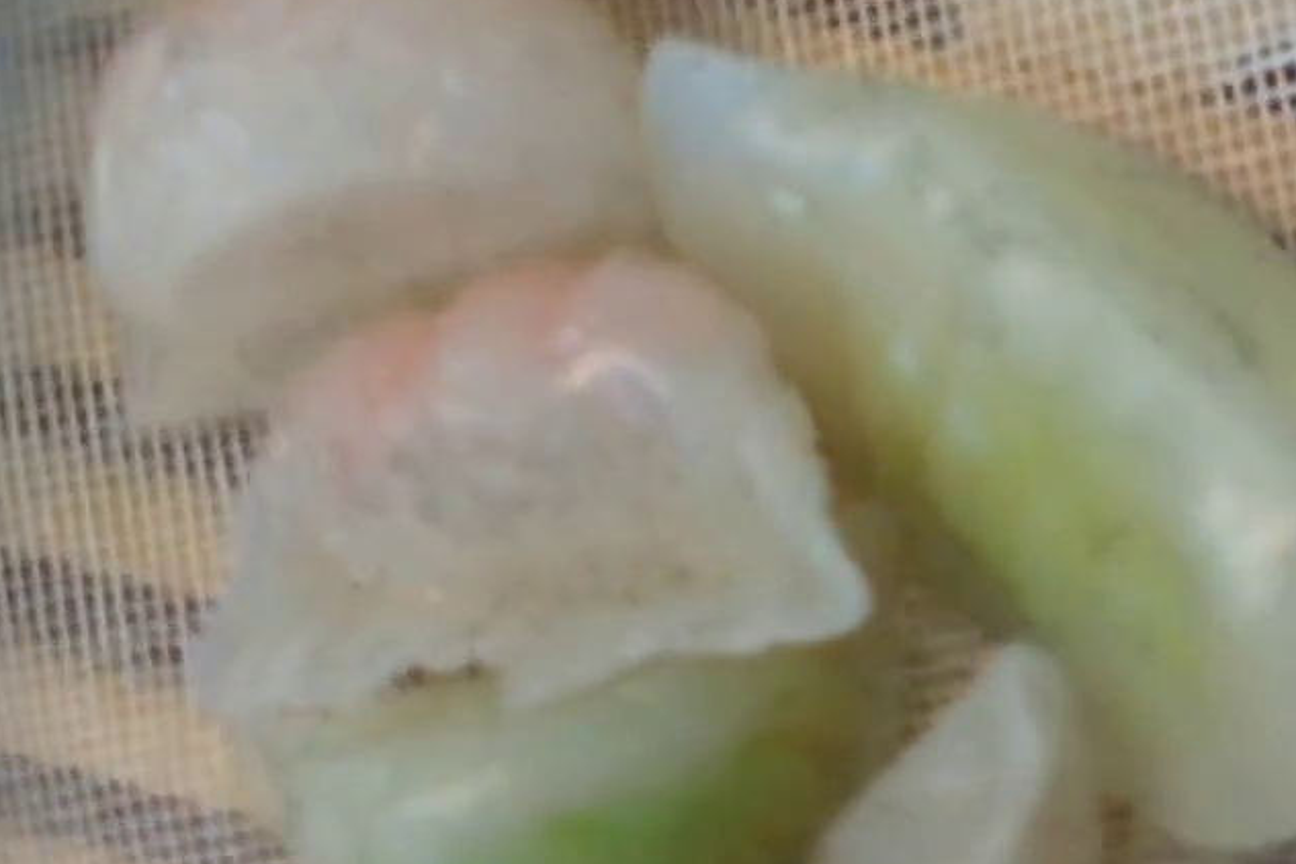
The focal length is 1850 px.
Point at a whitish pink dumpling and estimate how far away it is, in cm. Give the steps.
Position in the image: (367, 117)
Opposite edges: (91, 260), (615, 29)
Span in pixels = √((615 - 91)² + (260 - 29)²) = 573 px
True span ≈ 3.6 cm
Depth = focal length × true span / span in pixels = 1850 × 3.6 / 573 = 11.6 cm
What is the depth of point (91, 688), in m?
0.131
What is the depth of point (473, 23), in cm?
11.3
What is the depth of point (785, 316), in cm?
11.1
